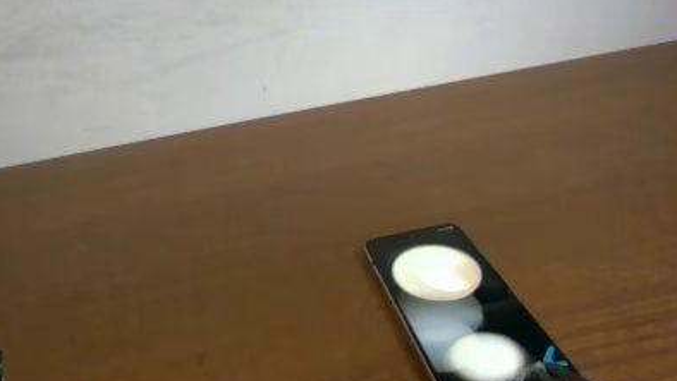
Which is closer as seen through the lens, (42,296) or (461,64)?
(42,296)

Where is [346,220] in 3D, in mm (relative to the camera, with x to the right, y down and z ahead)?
(4, 24, 441)

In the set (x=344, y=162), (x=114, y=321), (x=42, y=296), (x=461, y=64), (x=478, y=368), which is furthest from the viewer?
(x=461, y=64)

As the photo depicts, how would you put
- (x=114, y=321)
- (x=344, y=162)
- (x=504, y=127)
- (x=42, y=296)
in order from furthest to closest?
(x=504, y=127) > (x=344, y=162) > (x=42, y=296) > (x=114, y=321)

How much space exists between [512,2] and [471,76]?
0.09 metres

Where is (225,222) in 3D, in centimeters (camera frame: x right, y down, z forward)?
(-9.2, 2.6, 44.6)

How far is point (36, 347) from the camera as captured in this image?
334mm

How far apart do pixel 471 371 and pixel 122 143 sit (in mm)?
439

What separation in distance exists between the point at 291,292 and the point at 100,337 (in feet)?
0.41

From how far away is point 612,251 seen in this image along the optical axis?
1.296 ft

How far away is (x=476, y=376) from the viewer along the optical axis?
29.9cm

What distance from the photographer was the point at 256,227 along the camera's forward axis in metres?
0.44

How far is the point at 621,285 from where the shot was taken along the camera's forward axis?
0.37 m

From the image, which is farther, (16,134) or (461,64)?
(461,64)

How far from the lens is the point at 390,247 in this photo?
39.6 cm

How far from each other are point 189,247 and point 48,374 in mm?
138

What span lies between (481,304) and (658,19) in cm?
56.7

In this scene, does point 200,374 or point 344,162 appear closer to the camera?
point 200,374

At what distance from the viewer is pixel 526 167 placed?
49.9 centimetres

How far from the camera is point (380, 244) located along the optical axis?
0.40 m

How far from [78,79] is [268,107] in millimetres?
203

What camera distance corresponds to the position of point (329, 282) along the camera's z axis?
0.38 m

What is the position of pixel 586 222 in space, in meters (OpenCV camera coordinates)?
(0.177, 0.023, 0.425)
